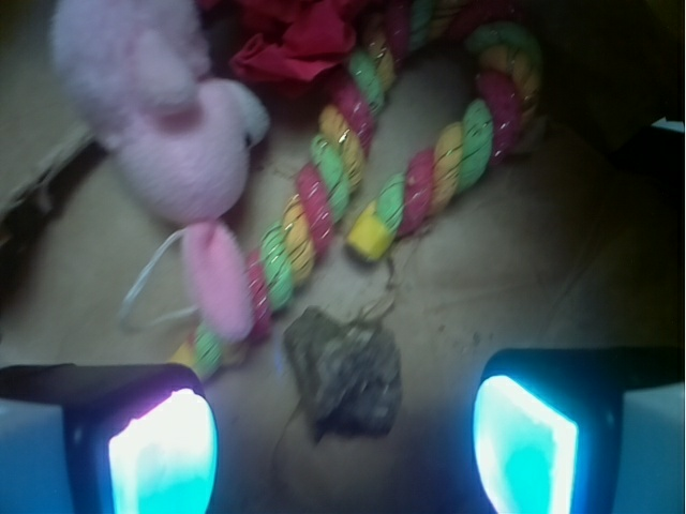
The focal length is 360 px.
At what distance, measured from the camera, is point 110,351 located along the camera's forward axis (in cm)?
11.1

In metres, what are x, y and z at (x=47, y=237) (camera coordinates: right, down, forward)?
(-0.090, -0.008, 0.108)

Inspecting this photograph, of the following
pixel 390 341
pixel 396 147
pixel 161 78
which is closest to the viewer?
pixel 161 78

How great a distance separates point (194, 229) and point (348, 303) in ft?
0.18

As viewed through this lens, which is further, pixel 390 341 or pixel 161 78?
pixel 390 341

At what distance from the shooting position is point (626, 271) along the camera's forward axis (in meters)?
0.11

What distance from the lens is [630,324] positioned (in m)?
0.11

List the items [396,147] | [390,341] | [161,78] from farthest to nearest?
1. [396,147]
2. [390,341]
3. [161,78]

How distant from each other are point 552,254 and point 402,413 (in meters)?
0.07

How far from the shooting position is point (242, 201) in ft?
0.38

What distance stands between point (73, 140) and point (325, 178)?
0.07 metres

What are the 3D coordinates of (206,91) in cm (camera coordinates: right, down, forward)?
(-2.8, -4.0, 8.2)

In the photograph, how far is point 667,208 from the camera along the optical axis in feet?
0.34

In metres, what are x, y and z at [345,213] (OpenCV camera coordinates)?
(0.007, -0.016, 0.116)

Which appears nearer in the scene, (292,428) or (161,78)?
(161,78)

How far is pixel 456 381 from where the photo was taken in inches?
4.65

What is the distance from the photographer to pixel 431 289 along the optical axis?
0.12m

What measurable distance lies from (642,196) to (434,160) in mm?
75

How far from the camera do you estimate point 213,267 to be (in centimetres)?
8.8

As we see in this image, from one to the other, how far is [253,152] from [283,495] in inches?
4.43

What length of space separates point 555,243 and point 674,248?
0.131 feet

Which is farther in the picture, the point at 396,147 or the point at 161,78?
the point at 396,147

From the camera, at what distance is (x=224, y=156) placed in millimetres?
84
